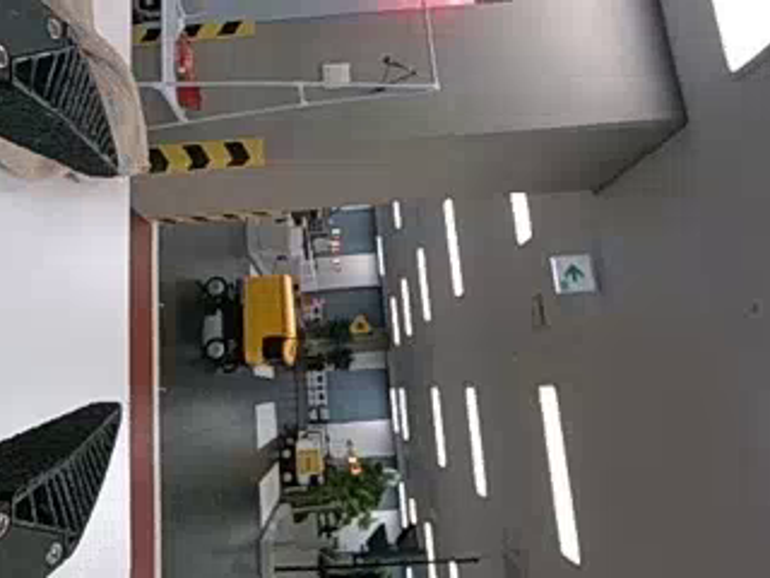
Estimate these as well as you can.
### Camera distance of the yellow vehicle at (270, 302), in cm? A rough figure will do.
431 cm

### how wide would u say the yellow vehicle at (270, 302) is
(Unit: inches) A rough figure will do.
16 in

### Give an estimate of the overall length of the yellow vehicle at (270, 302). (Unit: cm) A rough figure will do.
72 cm

